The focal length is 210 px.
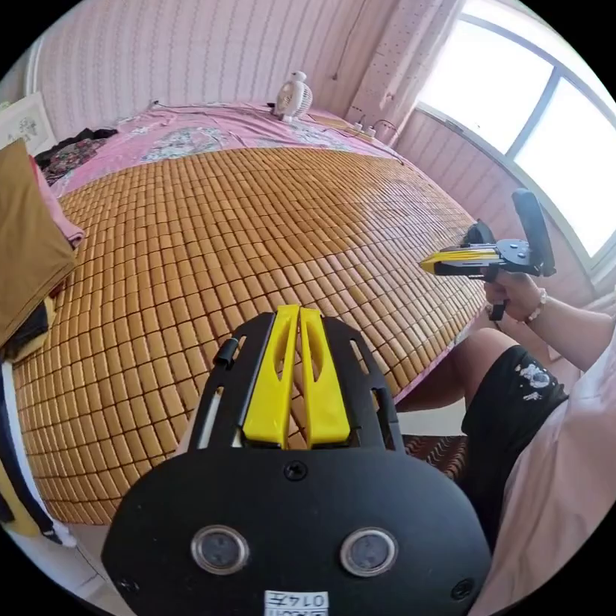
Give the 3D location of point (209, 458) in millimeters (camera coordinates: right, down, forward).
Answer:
(-27, 43, 46)

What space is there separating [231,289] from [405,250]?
1.454 feet

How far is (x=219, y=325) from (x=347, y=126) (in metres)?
1.64

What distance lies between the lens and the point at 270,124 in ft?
2.71

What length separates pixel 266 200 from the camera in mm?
473

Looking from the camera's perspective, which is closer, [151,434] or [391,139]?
[151,434]

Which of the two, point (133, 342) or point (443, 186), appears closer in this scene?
point (133, 342)

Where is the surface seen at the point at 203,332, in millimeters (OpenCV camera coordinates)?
(-151, 36, 282)

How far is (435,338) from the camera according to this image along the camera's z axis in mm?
390

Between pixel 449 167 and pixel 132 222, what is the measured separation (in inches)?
80.08

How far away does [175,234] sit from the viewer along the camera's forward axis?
353 mm

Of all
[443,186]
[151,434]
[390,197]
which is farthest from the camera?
[443,186]

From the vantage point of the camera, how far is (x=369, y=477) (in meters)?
0.04

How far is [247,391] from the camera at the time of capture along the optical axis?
7.3 cm

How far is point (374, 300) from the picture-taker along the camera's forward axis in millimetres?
393

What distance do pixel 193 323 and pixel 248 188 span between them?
38.8 cm

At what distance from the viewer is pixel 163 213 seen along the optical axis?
37.1 cm

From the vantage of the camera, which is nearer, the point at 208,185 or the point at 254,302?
the point at 254,302

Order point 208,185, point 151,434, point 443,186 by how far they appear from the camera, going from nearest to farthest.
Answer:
point 151,434 → point 208,185 → point 443,186

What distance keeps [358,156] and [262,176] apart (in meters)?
0.60

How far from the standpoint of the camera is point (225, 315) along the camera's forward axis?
303 millimetres

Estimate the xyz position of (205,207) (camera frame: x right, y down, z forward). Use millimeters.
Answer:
(-230, -225, 409)

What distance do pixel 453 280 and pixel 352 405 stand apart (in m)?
0.61
